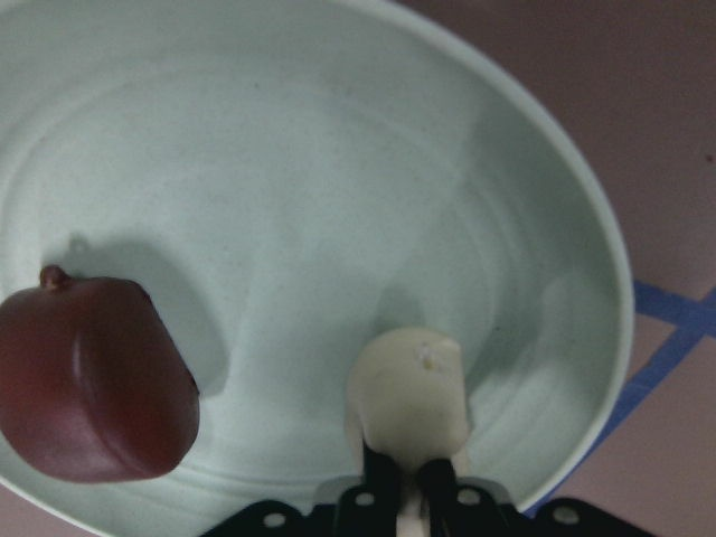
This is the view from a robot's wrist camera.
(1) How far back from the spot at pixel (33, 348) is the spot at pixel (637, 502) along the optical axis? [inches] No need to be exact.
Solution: 3 inches
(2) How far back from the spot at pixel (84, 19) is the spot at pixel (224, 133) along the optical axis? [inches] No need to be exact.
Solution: 1 inch
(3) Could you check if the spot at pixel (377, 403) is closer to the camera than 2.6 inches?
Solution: no
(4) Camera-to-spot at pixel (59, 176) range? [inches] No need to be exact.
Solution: 5 inches
